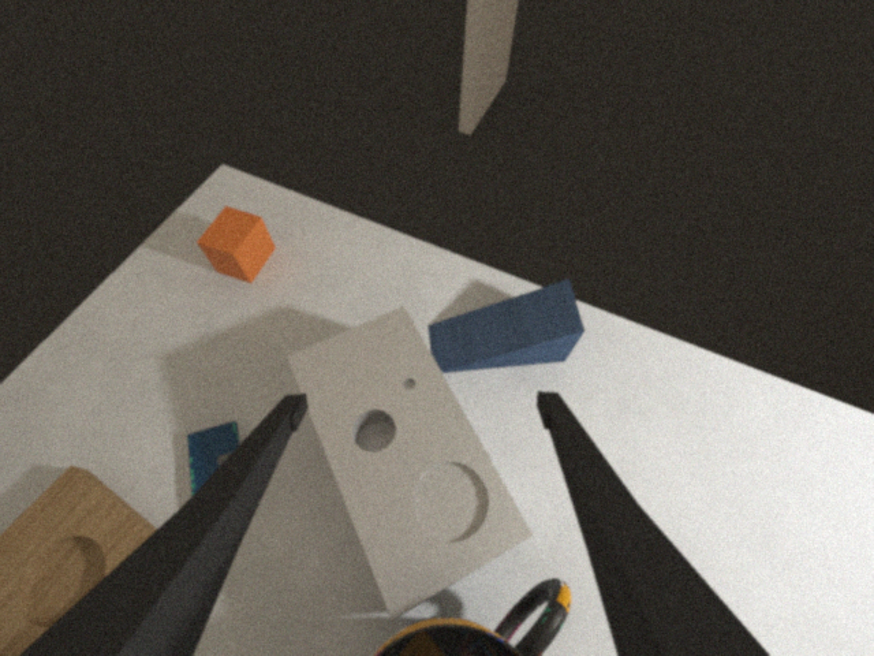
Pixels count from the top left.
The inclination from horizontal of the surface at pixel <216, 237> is 0 deg.
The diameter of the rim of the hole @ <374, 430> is 2.7cm.
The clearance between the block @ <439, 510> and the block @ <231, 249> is 12.2cm.
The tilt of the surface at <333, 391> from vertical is 90 deg.
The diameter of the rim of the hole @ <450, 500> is 4.5cm.
